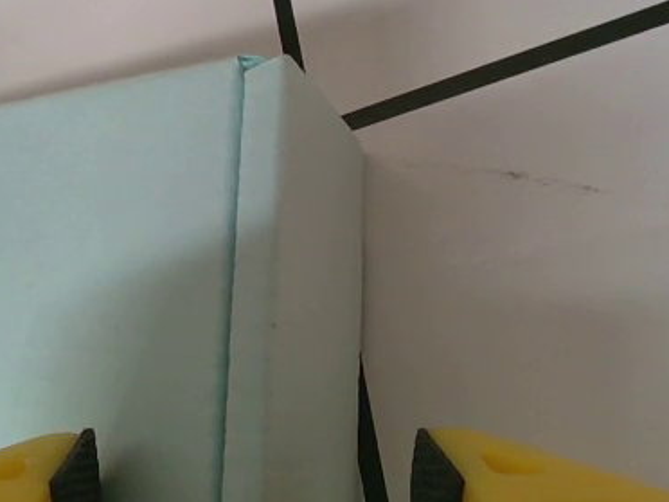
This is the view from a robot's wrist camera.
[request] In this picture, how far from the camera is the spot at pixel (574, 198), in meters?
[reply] 0.121 meters.
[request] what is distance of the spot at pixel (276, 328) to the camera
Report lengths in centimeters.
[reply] 9.3 centimeters.
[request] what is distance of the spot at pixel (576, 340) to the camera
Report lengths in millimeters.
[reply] 117 millimeters.
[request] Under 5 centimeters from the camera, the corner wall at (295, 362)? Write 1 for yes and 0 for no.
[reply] 0
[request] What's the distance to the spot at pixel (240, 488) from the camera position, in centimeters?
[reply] 8.9 centimeters.
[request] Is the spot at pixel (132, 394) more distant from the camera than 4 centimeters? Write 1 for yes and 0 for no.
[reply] 1
